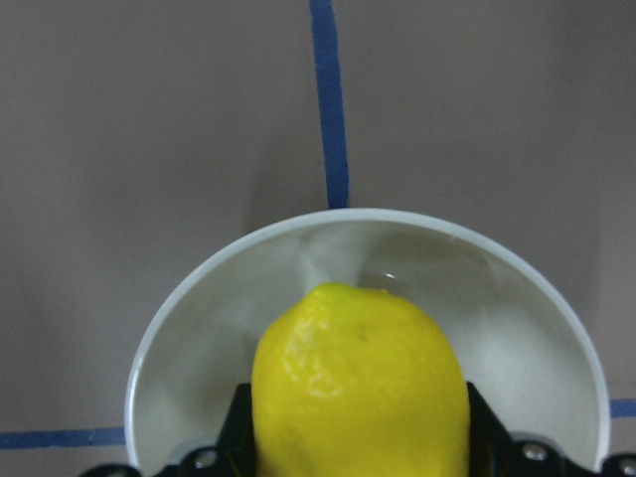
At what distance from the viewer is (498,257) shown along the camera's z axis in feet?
0.545

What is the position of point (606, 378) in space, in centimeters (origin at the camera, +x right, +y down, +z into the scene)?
(13.1, 6.4, 21.0)

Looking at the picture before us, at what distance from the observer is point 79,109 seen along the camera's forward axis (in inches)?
7.87

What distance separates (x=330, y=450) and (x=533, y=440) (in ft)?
0.165

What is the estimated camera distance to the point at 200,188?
20.4 centimetres

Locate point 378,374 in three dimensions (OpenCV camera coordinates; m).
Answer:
(0.016, 0.036, 0.124)

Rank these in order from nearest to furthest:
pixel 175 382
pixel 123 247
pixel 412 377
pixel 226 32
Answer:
pixel 412 377 < pixel 175 382 < pixel 226 32 < pixel 123 247

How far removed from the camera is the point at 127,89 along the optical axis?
196 millimetres

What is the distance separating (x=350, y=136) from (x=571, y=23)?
96 mm

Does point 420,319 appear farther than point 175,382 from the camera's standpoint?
No

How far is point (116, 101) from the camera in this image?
0.198 meters

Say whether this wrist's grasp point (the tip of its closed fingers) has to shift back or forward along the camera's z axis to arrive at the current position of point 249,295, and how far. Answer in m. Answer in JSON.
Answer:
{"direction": "forward", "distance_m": 0.026}

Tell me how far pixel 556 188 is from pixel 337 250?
3.77 inches

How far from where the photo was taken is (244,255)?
0.481 ft

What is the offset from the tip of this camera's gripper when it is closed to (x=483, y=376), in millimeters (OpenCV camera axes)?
(56, 0, 32)

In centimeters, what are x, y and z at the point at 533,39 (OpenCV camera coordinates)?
(8.4, -7.8, 18.1)

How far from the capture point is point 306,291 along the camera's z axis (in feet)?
0.640

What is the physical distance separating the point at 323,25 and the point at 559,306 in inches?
5.49

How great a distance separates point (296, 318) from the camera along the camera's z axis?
135 mm

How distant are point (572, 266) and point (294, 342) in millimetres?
137

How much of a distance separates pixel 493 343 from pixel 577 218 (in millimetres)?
65

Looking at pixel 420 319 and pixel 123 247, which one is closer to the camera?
pixel 420 319

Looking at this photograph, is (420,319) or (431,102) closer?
(420,319)

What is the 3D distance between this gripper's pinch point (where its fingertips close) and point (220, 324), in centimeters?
6.0

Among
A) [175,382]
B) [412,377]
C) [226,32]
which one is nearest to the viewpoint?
[412,377]

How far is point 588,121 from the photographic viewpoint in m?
0.186

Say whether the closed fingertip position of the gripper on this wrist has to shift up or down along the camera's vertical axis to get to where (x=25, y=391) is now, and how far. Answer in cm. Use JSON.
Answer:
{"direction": "down", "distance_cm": 2.0}
